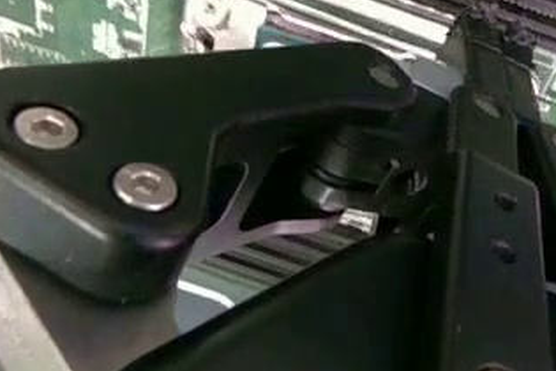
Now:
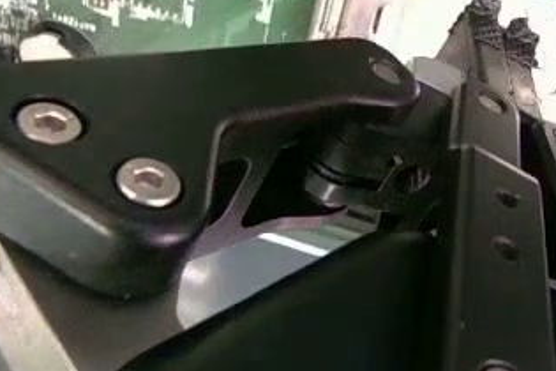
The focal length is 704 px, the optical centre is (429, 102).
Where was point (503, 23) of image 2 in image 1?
hidden
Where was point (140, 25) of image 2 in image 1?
hidden
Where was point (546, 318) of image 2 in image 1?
on the gripper
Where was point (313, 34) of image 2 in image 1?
hidden
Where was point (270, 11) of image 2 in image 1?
hidden
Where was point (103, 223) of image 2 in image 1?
on the gripper
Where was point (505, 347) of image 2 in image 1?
on the gripper
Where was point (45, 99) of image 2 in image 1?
on the gripper
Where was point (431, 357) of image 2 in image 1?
on the gripper
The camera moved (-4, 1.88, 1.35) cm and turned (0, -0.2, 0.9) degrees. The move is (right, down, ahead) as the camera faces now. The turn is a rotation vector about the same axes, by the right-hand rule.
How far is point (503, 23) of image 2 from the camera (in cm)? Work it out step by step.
In image 1: hidden, so can't triangulate
Estimated depth ≈ 17.1 cm
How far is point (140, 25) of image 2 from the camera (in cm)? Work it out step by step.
In image 1: hidden, so can't triangulate
Estimated depth ≈ 19.8 cm
